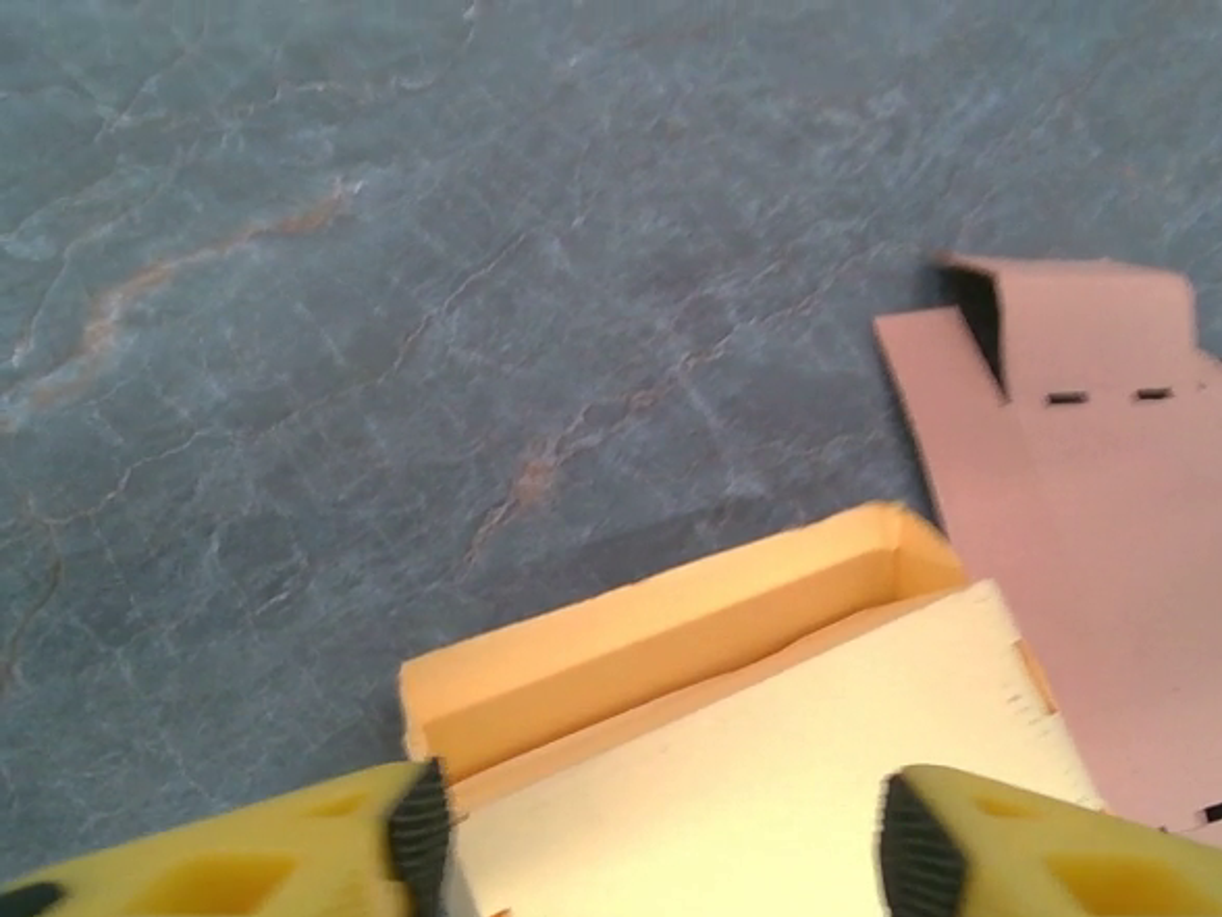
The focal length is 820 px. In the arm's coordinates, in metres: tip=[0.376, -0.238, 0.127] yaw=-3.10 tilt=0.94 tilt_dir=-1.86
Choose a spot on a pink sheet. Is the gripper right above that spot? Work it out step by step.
Pink sheet: pixel (1152, 531)
Spot straight below the gripper: (519, 828)
Error right in the picture ≈ 0.235 m
Error up in the picture ≈ 0.104 m
Picture right, in the arm's axes = (cos(yaw), sin(yaw)) = (cos(-3.10), sin(-3.10)) = (-0.999, -0.042)
Picture up, in the arm's axes = (-sin(yaw), cos(yaw)) = (0.042, -0.999)
Move = error right × picture right + error up × picture up = 0.235 × (-0.999, -0.042) + 0.104 × (0.042, -0.999) = (-0.230, -0.114) m
Target = tip + move = (0.376, -0.238) + (-0.230, -0.114) = (0.146, -0.352) m
Distance to move = √((-0.230)² + (-0.114)²) = 0.257 m
Lined up (within 0.02 m)? 0.257 ≥ 0.02, so no
